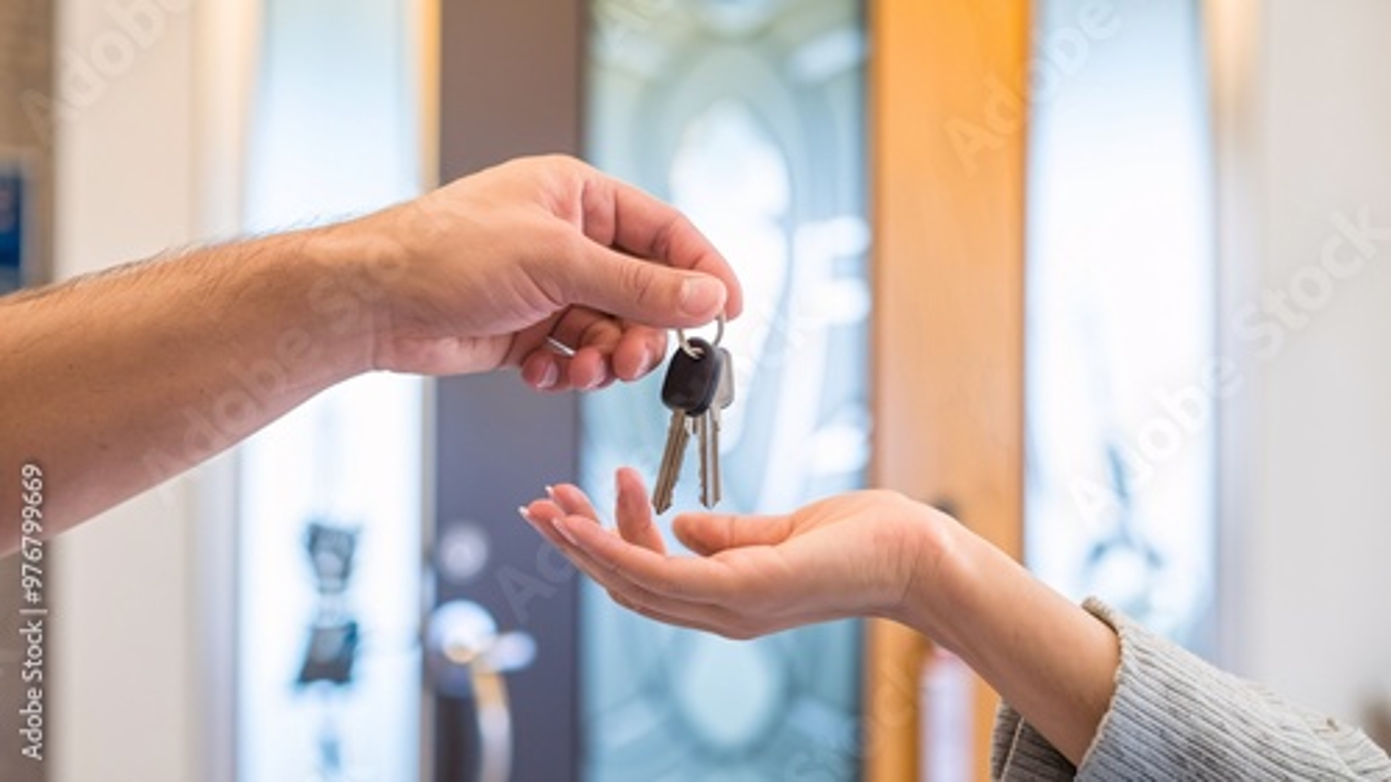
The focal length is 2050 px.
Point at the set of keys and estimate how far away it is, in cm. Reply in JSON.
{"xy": [694, 413], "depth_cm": 86.1}
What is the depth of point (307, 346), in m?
0.84
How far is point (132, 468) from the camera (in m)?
0.83
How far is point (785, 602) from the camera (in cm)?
81.8
